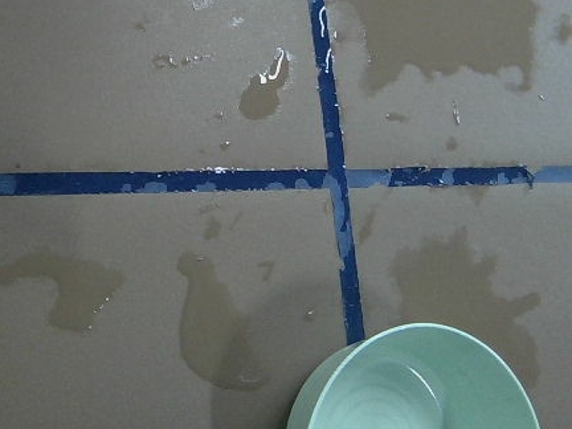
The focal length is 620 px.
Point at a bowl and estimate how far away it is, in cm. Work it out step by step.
Pixel: (421, 387)
Opposite edges: (302, 387), (522, 387)
Apparent size = 522 - 302 = 220 px
Actual size ≈ 10.0 cm
Distance from the camera = focal length × actual size / apparent size = 620 × 10.0 / 220 = 28.2 cm
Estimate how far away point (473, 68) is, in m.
0.363
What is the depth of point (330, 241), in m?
0.311
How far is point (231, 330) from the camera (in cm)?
28.6
